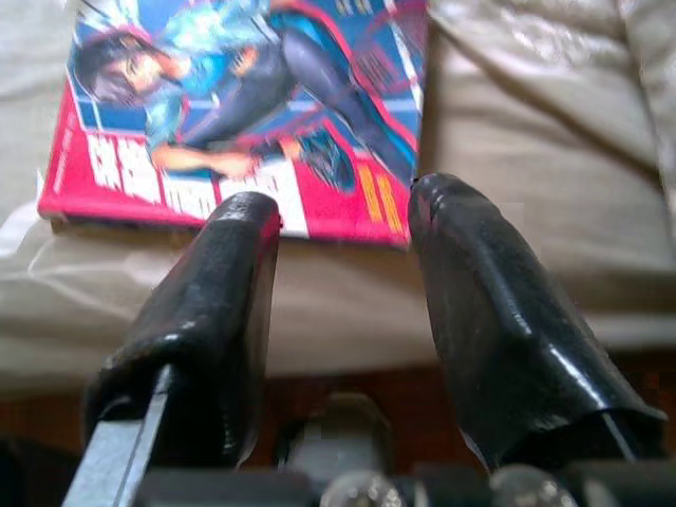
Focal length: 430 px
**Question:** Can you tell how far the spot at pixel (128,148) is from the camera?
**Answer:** about 230 mm

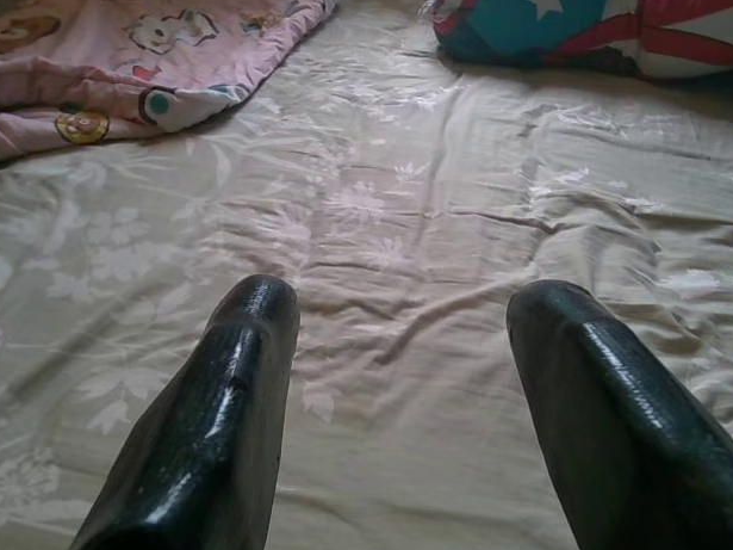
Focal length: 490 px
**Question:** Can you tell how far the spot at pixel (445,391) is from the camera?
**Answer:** about 435 mm

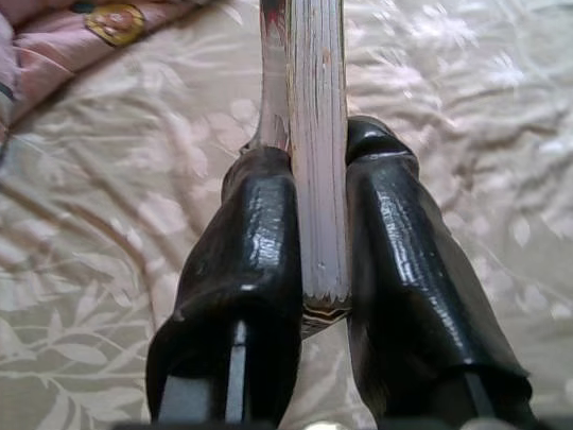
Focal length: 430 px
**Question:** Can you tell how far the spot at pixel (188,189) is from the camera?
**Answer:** about 430 mm

